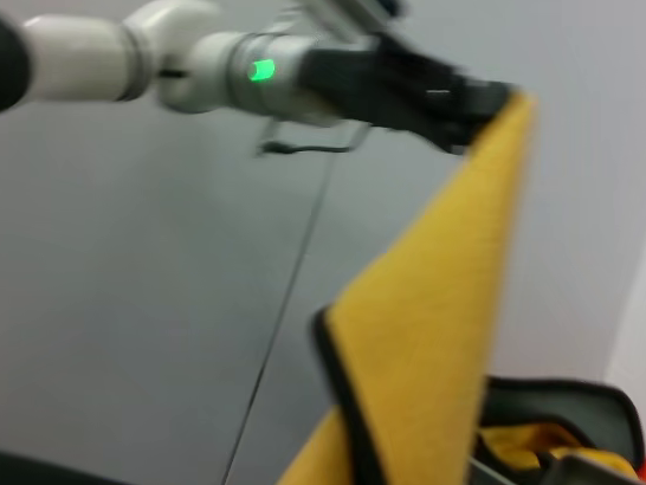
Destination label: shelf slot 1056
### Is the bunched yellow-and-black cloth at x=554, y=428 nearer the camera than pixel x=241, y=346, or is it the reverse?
bunched yellow-and-black cloth at x=554, y=428

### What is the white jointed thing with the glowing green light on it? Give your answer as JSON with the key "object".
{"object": "robot arm"}

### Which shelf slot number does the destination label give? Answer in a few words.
Shelf slot 1056

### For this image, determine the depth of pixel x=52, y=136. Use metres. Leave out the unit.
0.670

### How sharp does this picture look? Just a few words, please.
Soft and somewhat blurry

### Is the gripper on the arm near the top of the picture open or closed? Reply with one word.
Closed

